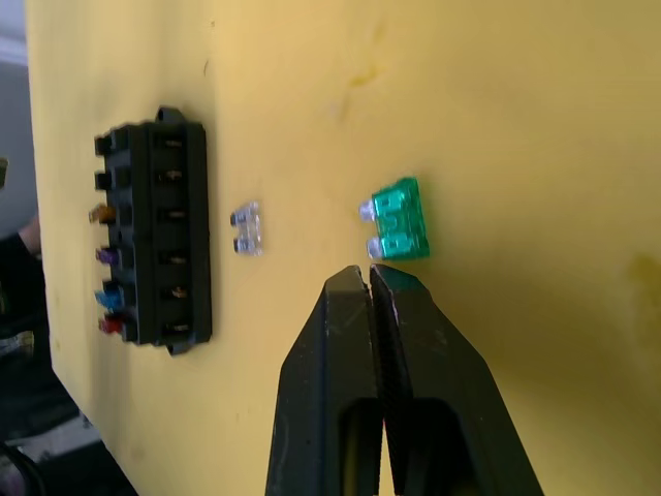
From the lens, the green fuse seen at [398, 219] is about 10 centimetres away.
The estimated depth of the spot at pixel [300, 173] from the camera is 13 centimetres.
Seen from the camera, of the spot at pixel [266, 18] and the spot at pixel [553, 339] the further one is the spot at pixel [266, 18].
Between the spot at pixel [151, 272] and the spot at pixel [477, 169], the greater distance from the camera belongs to the spot at pixel [151, 272].
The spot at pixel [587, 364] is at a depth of 7 centimetres.
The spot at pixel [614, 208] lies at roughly 7 centimetres from the camera.
